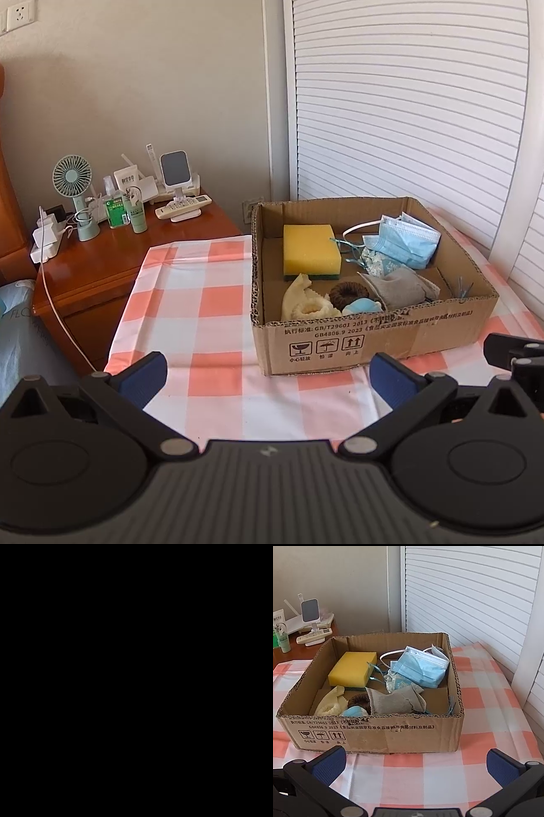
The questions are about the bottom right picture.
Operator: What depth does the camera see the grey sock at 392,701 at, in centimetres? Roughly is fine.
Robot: 31
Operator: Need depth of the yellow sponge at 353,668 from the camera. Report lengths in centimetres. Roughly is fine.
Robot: 38
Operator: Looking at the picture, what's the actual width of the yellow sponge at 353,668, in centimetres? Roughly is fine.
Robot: 8
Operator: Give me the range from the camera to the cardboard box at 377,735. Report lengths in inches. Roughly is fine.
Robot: 11
